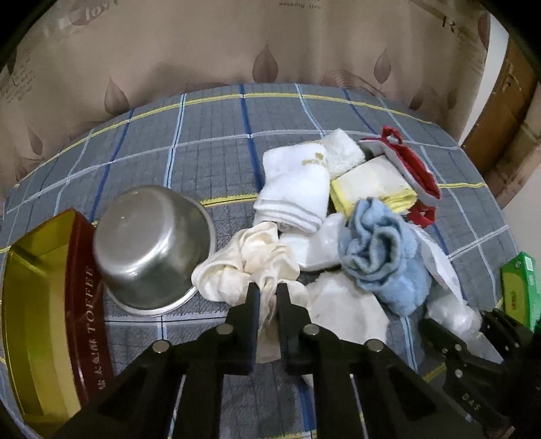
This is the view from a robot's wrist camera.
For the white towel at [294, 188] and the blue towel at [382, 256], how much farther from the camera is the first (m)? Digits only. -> 0.043
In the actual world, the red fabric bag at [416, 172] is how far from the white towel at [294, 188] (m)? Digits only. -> 0.112
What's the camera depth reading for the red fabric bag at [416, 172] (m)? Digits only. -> 0.142
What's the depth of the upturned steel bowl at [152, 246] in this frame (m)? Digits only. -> 0.131
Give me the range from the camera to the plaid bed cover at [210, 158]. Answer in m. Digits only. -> 0.231
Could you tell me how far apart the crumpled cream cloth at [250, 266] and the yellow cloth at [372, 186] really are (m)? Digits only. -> 0.130
